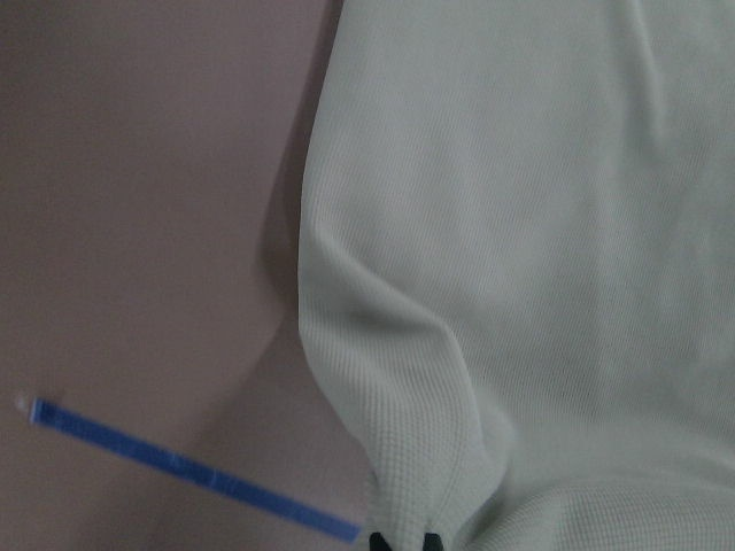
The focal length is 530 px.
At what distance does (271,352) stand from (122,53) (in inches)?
6.18

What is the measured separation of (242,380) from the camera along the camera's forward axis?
0.860ft

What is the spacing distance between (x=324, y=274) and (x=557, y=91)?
167 mm

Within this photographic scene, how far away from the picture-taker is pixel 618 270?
0.960 ft

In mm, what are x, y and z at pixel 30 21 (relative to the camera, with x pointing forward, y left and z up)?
(237, 151, 115)

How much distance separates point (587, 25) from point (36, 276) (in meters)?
0.312

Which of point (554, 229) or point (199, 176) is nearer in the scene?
point (199, 176)

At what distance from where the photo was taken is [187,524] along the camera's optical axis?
0.255m

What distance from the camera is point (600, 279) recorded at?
28.7cm

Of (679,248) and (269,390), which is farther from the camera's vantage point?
(679,248)

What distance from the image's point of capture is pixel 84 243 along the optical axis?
245 mm

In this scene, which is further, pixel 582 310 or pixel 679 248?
pixel 679 248

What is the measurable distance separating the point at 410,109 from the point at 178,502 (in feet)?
0.731

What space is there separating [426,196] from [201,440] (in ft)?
0.529

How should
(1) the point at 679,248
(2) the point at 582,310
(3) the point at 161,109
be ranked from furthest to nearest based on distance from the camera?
(1) the point at 679,248 > (2) the point at 582,310 > (3) the point at 161,109

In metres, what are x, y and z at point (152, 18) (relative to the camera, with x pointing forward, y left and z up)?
(0.249, 0.101, 0.122)

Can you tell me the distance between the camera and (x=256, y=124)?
26.2 cm

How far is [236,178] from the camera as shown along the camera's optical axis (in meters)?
0.260

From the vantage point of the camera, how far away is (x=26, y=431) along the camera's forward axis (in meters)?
0.239

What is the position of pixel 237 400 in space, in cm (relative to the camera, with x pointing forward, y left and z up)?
(26.1, 6.4, -5.9)

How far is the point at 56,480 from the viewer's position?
24.3 cm

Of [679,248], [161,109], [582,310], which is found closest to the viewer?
[161,109]

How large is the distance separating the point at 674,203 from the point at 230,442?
27.9 cm
